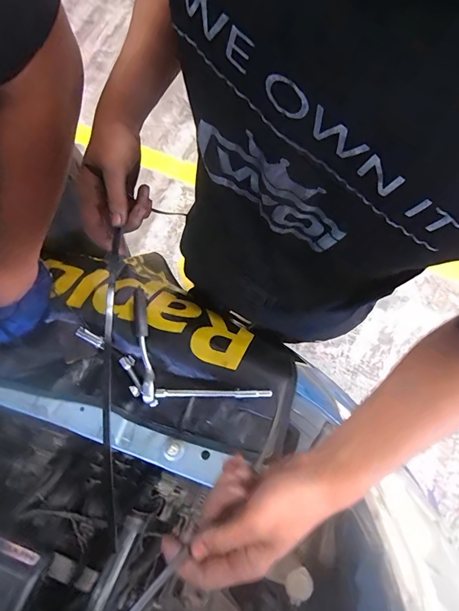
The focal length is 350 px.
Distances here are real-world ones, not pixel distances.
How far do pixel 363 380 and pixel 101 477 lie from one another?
3.432 ft

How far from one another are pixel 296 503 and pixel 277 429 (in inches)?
13.26

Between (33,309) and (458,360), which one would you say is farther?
(33,309)

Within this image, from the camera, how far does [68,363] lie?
2.083 feet

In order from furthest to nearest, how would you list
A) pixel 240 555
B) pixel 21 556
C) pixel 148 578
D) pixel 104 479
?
pixel 104 479
pixel 148 578
pixel 21 556
pixel 240 555

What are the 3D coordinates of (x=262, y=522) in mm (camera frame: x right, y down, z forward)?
(25, 165, 269)

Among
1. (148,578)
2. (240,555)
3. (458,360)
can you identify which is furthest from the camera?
(148,578)

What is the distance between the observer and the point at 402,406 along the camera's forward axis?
322mm

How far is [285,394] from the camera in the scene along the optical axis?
2.038 ft

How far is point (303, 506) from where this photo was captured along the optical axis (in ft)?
0.916

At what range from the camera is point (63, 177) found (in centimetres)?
46.5

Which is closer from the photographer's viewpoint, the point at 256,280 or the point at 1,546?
the point at 256,280

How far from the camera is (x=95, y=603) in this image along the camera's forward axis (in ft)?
1.684

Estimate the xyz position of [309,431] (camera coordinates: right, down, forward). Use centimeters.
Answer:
(14.1, 22.2, 62.0)

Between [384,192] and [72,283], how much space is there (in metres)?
0.589

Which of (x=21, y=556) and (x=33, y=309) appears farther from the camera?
(x=33, y=309)

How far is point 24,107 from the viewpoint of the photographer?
36.7 cm

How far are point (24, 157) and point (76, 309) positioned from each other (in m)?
0.307

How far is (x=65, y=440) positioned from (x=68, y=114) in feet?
2.040

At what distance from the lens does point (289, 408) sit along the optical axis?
0.623 meters

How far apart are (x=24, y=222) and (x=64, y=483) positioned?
19.33 inches

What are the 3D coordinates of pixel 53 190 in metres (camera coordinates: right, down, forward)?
(-0.232, -0.152, 0.466)

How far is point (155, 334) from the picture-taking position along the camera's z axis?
64.2cm
